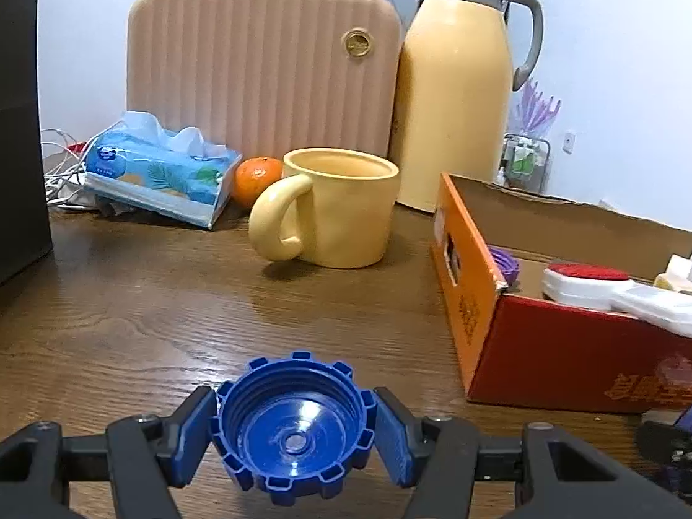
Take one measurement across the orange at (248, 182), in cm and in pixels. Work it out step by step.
Actual size ~ 5.6 cm
Endpoints: (233, 198), (273, 158)
Size in the image = sqrt((273 - 233)**2 + (198 - 158)**2) = 57 px
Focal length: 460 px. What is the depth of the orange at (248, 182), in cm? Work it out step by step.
Depth = focal length * actual size / size in the image = 460 * 5.6 / 57 = 45.2 cm
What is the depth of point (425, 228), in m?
0.466
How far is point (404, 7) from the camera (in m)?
3.877
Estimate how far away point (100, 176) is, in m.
0.398
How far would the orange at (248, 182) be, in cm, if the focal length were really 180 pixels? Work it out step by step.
Depth = focal length * actual size / size in the image = 180 * 5.6 / 57 = 17.7 cm
